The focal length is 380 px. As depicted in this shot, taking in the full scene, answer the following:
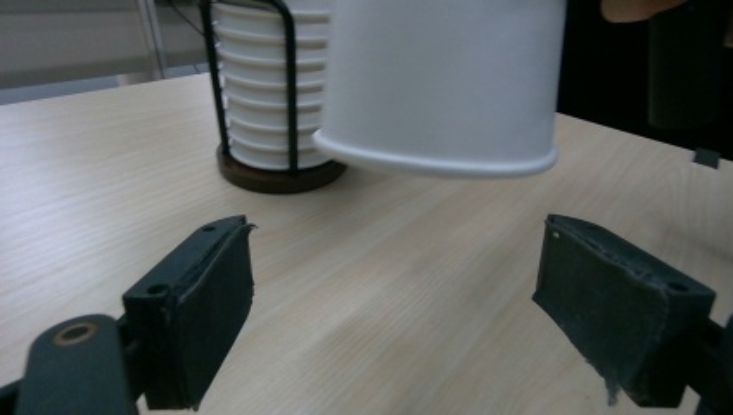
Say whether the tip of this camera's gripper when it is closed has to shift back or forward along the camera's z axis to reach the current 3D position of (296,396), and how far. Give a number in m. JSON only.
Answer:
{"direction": "forward", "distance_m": 0.036}

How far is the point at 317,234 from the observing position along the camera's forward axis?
0.778 ft

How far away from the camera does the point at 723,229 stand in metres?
0.277

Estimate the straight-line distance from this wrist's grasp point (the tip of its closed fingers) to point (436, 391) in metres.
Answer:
0.083

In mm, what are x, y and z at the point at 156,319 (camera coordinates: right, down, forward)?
(-35, 18, 61)

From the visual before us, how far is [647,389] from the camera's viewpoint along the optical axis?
6.5 cm

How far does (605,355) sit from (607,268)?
0.057 feet

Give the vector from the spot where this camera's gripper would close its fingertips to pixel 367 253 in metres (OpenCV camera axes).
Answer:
(-0.009, 0.020, 0.112)

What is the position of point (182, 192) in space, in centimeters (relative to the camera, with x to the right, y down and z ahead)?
(-13.0, -1.1, 26.3)

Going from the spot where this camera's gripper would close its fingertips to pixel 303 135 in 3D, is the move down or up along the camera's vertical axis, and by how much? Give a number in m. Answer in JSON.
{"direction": "up", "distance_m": 0.058}

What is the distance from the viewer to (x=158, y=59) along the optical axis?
60.39 inches

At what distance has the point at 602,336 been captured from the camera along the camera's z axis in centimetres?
7.4

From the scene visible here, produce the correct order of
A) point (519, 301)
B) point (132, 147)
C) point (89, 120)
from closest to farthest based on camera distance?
1. point (519, 301)
2. point (132, 147)
3. point (89, 120)

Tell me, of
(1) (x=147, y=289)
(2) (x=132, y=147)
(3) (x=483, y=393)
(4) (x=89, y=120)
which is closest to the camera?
(1) (x=147, y=289)

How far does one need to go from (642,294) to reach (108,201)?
28.8 centimetres

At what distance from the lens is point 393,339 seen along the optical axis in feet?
0.576

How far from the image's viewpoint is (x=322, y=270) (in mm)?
210

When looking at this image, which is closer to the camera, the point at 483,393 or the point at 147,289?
the point at 147,289

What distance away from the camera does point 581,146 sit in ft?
1.282

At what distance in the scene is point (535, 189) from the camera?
12.08 inches

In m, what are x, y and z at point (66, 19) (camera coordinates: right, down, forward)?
(-1.044, -0.655, 1.295)

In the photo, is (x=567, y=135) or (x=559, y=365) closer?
(x=559, y=365)

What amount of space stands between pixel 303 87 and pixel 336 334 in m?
0.153

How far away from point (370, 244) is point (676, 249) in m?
0.209

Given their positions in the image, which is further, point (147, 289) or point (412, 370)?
point (412, 370)

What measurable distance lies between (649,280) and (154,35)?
1.816 m

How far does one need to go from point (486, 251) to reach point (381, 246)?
66 millimetres
